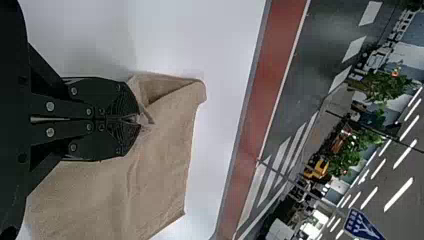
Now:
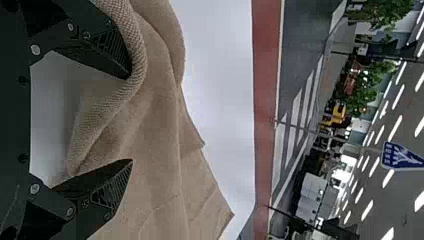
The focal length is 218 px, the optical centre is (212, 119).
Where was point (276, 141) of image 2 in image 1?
[254, 179]
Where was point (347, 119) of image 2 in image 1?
[327, 176]
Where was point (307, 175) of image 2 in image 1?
[276, 221]
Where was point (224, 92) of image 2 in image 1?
[211, 139]
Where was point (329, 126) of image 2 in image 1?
[308, 178]
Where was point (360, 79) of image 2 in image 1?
[348, 142]
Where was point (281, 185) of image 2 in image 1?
[249, 223]
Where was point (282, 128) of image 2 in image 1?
[262, 169]
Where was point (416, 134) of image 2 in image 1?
[385, 209]
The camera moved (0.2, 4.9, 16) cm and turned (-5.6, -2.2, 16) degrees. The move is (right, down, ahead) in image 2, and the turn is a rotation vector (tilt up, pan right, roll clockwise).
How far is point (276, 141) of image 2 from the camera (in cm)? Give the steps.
Match in image 1: (254, 179)
Lens distortion: small
With the camera's turn undone = (254, 179) rotated by (5.6, 2.2, -16) degrees = (274, 143)
Disparity in x = 274 − 276 = -2 px, too small to triangulate
Depth ≈ 424.5 cm
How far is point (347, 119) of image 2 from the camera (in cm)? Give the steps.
Match in image 1: (327, 176)
Lens distortion: small
With the camera's turn undone = (327, 176) rotated by (5.6, 2.2, -16) degrees = (345, 120)
Disparity in x = 345 − 347 = -2 px, too small to triangulate
Depth ≈ 942.3 cm
